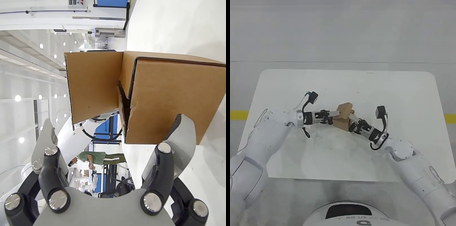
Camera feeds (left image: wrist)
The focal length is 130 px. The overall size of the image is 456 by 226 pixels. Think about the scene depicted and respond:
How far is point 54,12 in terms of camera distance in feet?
8.556

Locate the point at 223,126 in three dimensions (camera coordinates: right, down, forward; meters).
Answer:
(0.095, 0.012, 0.108)

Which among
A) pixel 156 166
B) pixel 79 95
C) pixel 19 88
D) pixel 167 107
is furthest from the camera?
pixel 19 88

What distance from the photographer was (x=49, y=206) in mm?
53

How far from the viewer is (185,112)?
0.114 meters

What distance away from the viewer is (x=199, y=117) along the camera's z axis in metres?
0.121

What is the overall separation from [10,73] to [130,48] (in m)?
4.531

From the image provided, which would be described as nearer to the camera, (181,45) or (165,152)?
(165,152)

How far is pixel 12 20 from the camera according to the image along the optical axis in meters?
2.538

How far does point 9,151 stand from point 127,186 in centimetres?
379.4

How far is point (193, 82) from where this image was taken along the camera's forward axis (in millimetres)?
102

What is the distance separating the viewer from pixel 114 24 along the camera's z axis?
2.924 meters

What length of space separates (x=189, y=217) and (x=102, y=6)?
350.7cm

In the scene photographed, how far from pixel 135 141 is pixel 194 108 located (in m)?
0.063

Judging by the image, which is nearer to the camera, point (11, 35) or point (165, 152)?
point (165, 152)

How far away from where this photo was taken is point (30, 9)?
2.500 m

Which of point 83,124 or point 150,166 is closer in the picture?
point 150,166

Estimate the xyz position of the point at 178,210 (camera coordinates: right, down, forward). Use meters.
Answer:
(0.039, 0.059, 0.074)

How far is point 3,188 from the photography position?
3472 mm

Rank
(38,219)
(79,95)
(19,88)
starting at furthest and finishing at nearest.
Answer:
1. (19,88)
2. (79,95)
3. (38,219)

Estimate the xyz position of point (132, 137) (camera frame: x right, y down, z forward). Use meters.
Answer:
(0.016, 0.024, 0.126)

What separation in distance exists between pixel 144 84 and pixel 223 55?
8.1 centimetres

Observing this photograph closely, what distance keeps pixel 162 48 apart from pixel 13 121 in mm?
4729
